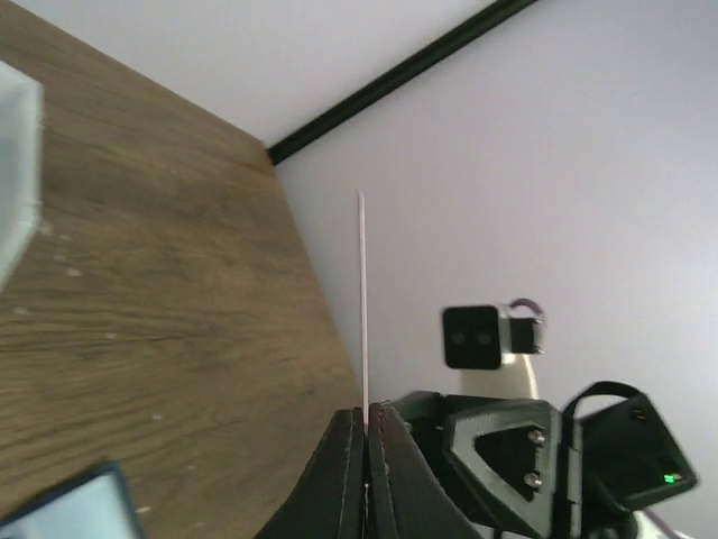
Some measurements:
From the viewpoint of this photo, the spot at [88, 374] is 365 mm away.
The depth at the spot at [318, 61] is 757 mm.
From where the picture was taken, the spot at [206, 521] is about 403 mm away.
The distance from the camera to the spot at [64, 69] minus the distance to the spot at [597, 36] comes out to -241 mm.
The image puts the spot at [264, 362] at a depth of 586 mm.
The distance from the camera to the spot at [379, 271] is 856 mm.
